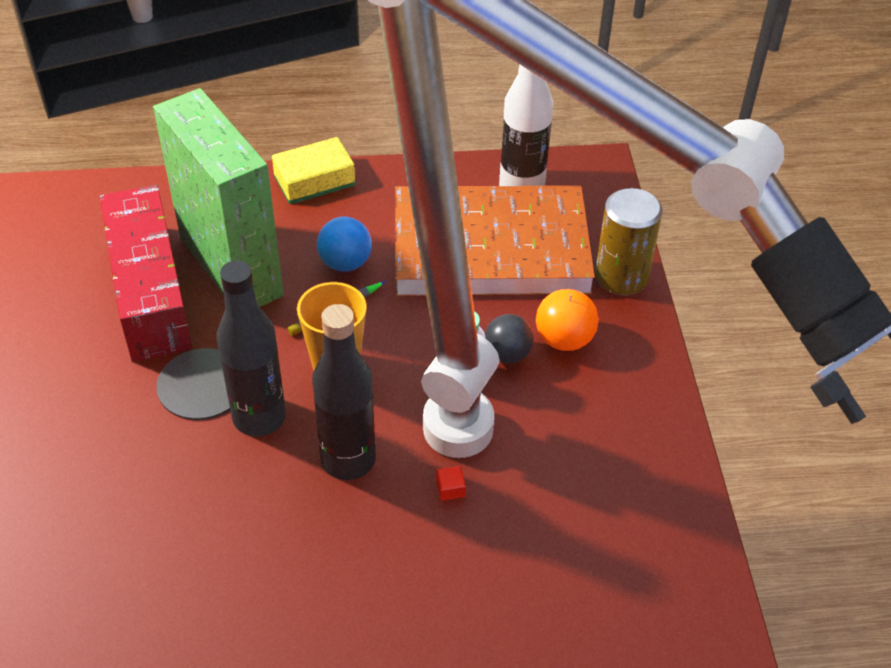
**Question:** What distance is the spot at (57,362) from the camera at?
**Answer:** 1.4 meters

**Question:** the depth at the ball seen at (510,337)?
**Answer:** 1.4 meters

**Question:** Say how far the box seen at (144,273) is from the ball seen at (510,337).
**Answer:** 0.4 meters

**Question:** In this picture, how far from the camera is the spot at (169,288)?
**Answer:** 1.4 meters

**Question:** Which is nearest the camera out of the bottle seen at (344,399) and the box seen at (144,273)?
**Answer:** the bottle

